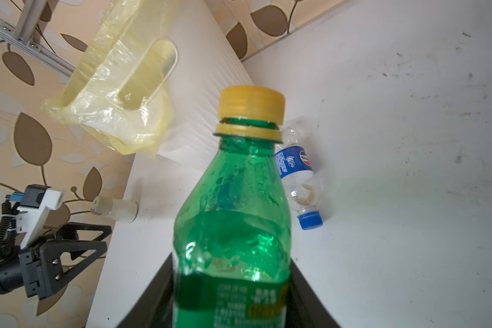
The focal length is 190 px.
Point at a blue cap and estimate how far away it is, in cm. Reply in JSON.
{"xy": [309, 219], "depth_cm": 27.2}
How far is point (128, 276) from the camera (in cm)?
50.5
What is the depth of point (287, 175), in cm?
28.6
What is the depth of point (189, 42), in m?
0.231
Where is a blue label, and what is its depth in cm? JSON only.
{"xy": [292, 161], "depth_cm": 28.7}
